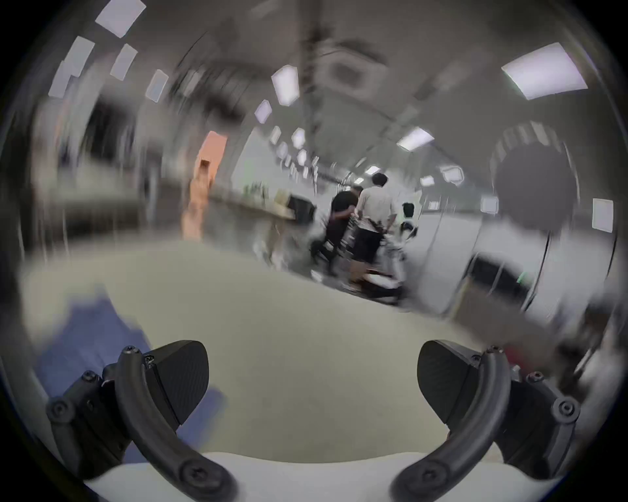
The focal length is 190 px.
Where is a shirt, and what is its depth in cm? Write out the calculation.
Position in the image: (376, 201)
Endpoints: (358, 211), (393, 205)
Span in the image = sqrt((393 - 358)**2 + (211 - 205)**2) = 36 px
Physical span ~ 51.8 cm
Depth = focal length * physical span / span in the image = 190 * 51.8 / 36 = 273.4 cm
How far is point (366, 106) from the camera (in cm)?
470.4
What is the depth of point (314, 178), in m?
7.64
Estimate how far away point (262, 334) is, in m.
0.52
